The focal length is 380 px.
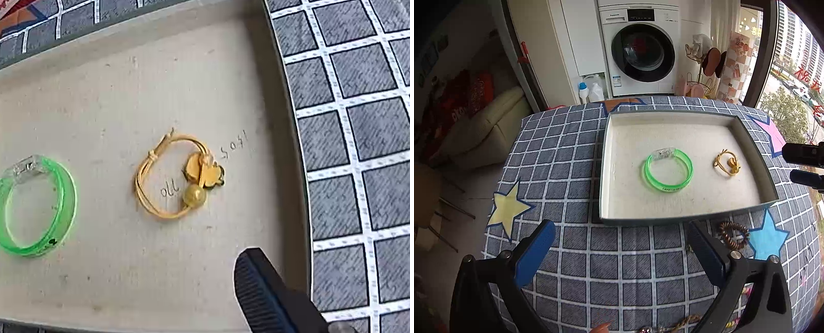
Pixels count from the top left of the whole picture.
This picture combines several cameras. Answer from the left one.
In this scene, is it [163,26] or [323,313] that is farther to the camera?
[163,26]

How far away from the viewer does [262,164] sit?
0.733 feet

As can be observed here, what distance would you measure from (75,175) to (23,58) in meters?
0.116

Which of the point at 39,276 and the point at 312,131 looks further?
the point at 39,276

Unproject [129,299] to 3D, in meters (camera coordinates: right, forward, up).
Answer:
(-0.044, 0.222, -0.083)

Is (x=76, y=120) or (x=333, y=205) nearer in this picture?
(x=333, y=205)

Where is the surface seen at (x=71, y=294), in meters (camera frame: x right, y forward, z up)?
(-0.087, 0.236, -0.088)

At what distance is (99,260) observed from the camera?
0.237 meters

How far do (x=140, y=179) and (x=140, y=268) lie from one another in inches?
2.19

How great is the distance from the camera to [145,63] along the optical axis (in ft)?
0.906

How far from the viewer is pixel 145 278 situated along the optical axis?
0.224m

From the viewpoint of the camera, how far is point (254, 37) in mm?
252

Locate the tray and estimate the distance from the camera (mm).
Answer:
(119,78), 280 mm

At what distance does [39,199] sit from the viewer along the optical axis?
0.873 ft

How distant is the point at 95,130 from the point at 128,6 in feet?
0.387

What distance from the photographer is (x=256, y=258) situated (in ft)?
0.352

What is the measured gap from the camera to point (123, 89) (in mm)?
275

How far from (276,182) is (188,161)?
0.055 meters
